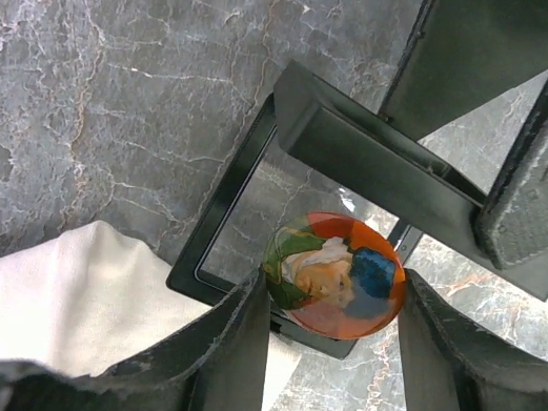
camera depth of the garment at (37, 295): 149 millimetres.
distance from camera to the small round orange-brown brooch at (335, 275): 130 millimetres.
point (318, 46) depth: 184 millimetres.
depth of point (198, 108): 177 millimetres.
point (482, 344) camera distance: 81 millimetres.
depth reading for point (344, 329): 133 millimetres.
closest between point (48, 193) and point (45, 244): Point (45, 244).
